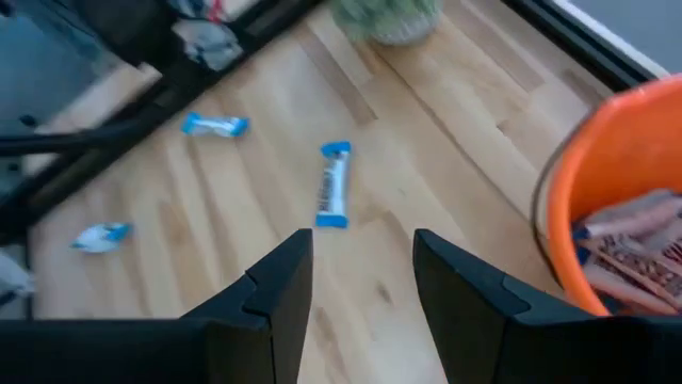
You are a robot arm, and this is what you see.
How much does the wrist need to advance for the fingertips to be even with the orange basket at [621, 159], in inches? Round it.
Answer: I'd say 5 in.
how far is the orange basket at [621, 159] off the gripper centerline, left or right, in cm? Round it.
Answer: That's 17 cm right.
